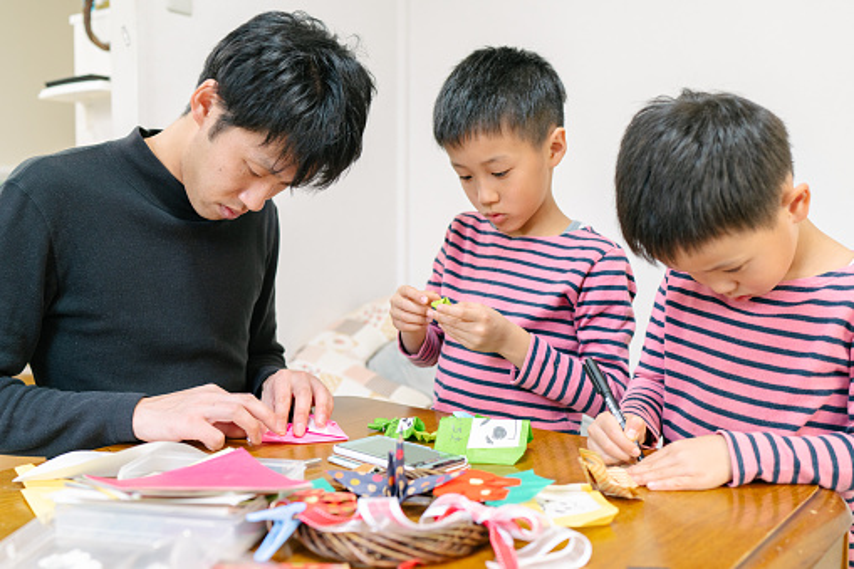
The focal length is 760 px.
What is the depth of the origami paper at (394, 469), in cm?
71.3
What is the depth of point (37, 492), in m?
0.739
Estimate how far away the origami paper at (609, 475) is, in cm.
78.8
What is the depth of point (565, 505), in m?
0.714
